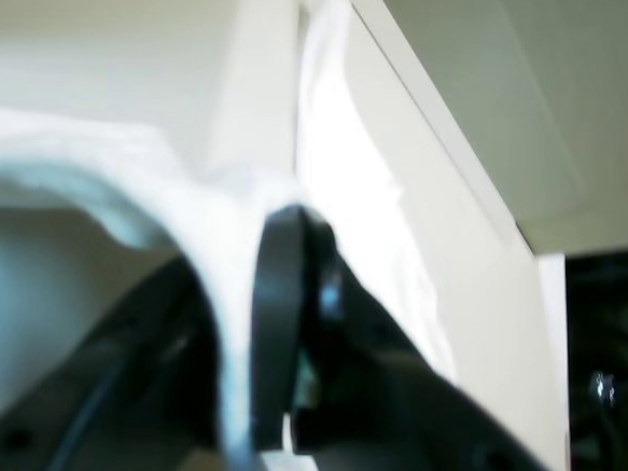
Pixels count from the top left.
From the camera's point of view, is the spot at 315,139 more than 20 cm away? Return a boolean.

true

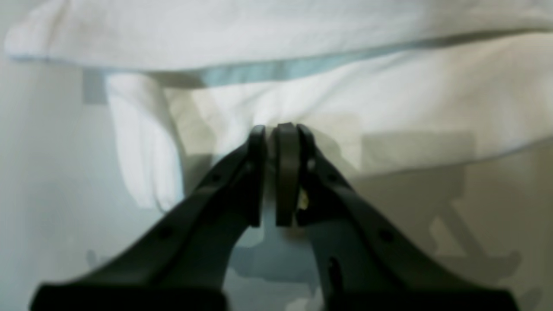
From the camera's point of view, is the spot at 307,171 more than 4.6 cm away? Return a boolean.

true

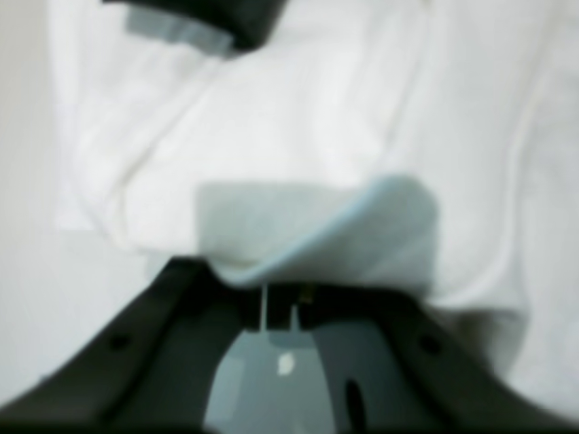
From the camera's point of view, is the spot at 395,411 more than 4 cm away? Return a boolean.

true

